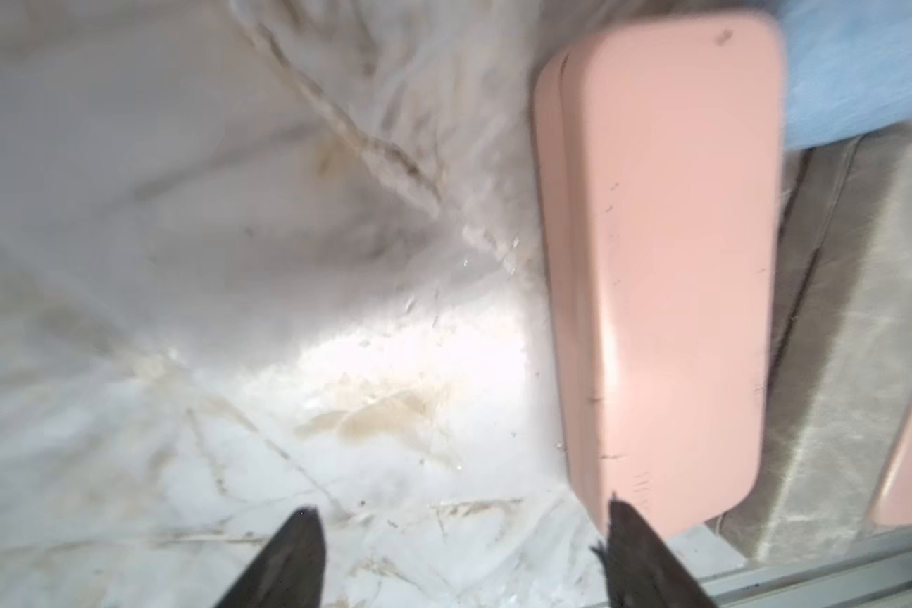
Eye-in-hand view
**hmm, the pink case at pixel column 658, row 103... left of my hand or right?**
right

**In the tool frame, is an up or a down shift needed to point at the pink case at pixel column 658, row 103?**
up

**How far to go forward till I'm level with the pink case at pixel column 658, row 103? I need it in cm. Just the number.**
6.1

